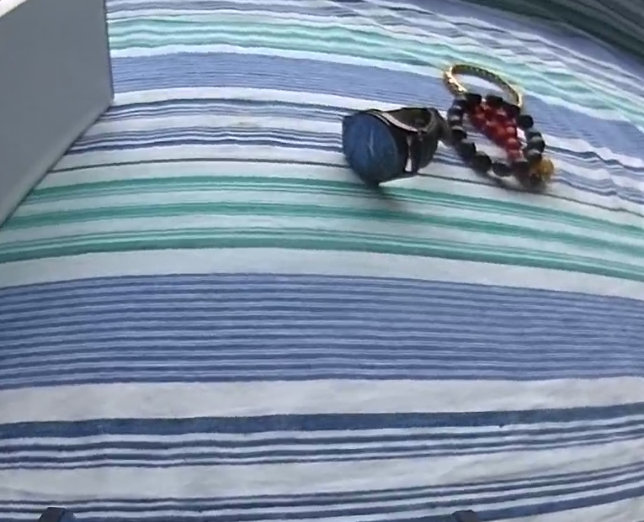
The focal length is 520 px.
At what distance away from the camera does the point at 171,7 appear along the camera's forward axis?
39.9cm

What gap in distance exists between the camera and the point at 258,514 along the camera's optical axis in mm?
160

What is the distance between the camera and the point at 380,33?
41.8 centimetres

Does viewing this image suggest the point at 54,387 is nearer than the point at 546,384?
Yes

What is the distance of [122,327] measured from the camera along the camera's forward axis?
0.645 ft

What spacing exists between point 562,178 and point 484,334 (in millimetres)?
165

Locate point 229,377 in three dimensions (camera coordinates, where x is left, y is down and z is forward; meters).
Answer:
(0.035, 0.044, 0.192)

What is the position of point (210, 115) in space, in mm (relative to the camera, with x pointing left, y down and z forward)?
(63, -88, 297)

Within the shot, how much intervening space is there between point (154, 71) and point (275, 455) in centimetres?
26.7

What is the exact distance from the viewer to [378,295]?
0.761 feet

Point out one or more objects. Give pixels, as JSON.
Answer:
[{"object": "thin gold woven bangle", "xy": [485, 73]}]

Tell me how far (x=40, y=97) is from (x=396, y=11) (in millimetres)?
356

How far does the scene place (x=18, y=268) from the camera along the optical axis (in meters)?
0.207

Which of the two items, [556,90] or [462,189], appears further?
[556,90]

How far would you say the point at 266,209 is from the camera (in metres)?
0.253

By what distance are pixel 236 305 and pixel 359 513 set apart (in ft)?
0.321

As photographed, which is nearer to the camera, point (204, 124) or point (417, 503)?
point (417, 503)

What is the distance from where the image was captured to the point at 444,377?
0.693 ft
